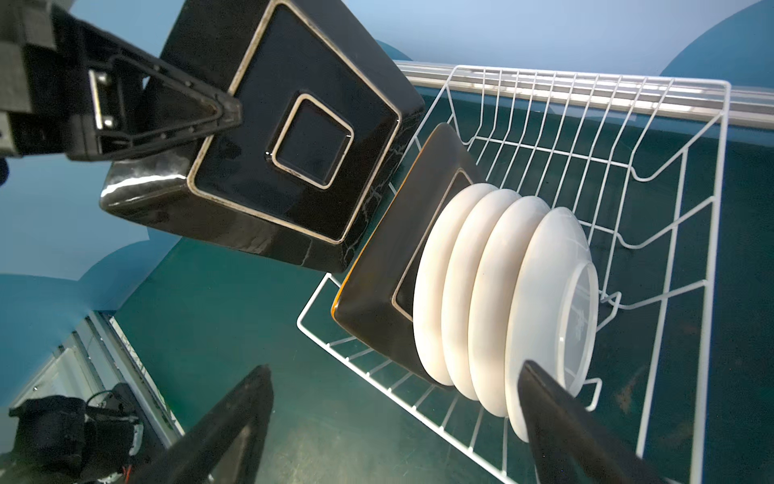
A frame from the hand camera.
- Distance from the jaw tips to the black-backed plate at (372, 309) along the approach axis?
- Around 3.9 in forward.
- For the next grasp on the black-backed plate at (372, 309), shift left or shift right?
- From what I can see, left.
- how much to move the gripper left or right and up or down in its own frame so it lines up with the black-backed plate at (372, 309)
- Go 0.4 in left and 2.6 in down.
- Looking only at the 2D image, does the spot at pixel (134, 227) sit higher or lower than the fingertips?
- In the 2D image, the spot at pixel (134, 227) appears higher than the fingertips.
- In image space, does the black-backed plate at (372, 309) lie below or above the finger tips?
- The black-backed plate at (372, 309) appears above the finger tips in the camera image.
